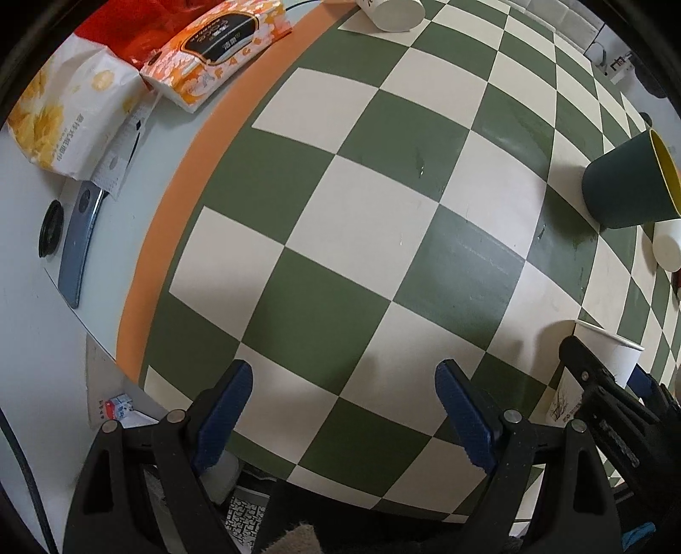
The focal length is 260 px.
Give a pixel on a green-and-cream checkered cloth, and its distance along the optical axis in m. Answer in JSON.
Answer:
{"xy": [362, 204], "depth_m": 0.170}

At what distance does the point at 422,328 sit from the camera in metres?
0.169

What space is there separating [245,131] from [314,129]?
58 millimetres

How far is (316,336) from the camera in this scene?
17.4 cm

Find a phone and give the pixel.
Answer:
(78, 243)

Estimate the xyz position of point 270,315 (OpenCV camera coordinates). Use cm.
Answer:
(-5.0, 1.8, 17.6)

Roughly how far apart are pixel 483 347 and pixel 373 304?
8.7 centimetres

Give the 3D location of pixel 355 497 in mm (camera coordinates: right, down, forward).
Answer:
(11, 180, 175)

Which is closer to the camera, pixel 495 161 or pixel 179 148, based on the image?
pixel 495 161

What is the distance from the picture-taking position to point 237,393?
9.6 centimetres

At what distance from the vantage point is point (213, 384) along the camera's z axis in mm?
181

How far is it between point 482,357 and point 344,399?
0.345 ft

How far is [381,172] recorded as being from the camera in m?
0.168

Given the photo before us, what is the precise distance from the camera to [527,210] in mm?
160

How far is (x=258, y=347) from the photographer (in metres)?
0.177

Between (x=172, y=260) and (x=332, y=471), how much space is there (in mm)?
217

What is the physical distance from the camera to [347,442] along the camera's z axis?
174 millimetres
